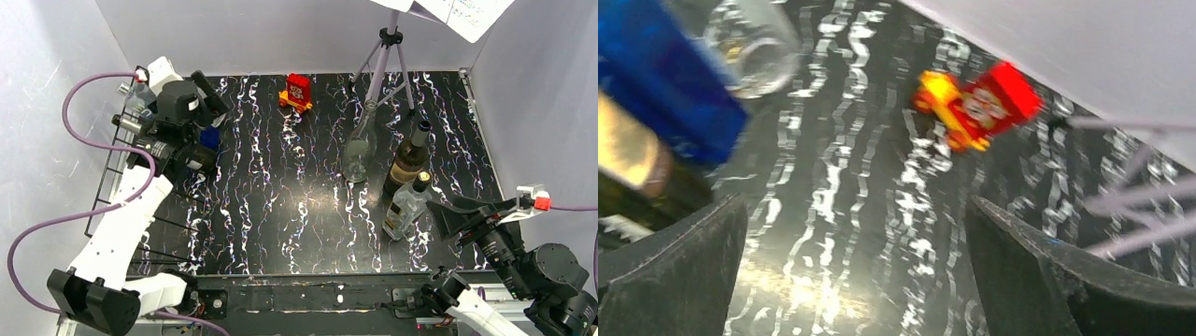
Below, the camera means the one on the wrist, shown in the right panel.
(1) How distant is the blue bottle located at column 637, row 51 from the gripper fingertips (inches)?
Solution: 8.9 inches
